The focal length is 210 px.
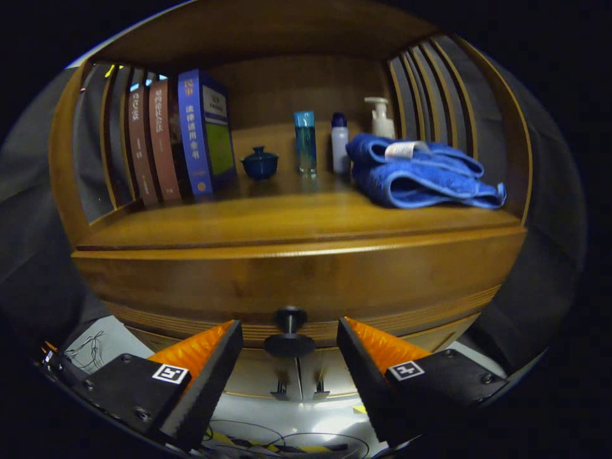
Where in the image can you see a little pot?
(260,163)

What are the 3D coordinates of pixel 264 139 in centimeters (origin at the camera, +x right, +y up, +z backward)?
(-10.2, 26.7, -48.3)

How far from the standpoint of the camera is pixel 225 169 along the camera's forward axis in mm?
411

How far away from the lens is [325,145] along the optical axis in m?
0.494

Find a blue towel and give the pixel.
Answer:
(424, 174)

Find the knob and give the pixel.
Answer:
(290, 332)

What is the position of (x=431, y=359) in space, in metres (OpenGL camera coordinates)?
(0.062, -0.068, -0.065)

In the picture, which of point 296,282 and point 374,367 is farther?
point 296,282

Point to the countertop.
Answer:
(259,220)

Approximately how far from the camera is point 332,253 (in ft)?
0.415

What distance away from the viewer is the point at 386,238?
13.7 cm

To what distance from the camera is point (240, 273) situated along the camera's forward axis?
0.131 meters

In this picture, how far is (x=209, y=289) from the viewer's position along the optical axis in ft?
0.450

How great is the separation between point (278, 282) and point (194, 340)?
0.072 m

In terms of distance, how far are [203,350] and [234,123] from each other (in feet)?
1.810

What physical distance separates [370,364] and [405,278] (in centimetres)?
8.1

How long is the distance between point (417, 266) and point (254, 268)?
0.114 m

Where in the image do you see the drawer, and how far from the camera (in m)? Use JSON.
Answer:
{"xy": [297, 281], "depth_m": 0.135}

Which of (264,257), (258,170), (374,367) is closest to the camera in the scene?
(374,367)

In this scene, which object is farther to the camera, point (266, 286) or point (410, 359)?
point (266, 286)

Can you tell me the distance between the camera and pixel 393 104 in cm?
42.2

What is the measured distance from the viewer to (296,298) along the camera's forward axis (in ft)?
0.466
